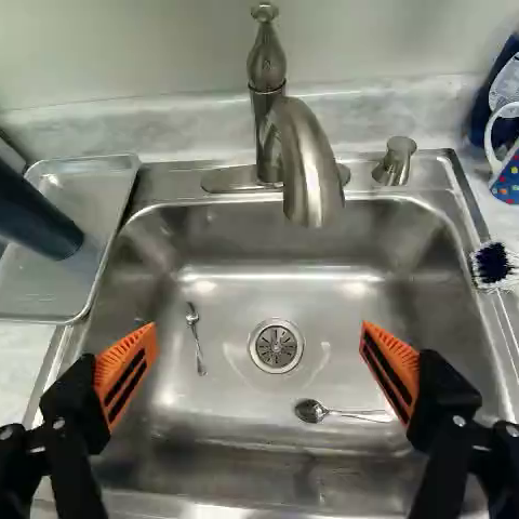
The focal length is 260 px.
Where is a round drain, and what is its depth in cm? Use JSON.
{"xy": [276, 343], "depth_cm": 55.0}
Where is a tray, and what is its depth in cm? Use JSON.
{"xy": [14, 283], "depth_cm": 41.7}
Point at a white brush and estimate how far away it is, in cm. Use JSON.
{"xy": [504, 267], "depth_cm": 30.0}
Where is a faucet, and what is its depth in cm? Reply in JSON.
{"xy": [295, 159], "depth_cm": 20.5}
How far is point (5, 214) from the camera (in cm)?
32.2
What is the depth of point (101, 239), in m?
0.434
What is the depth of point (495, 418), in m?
0.287
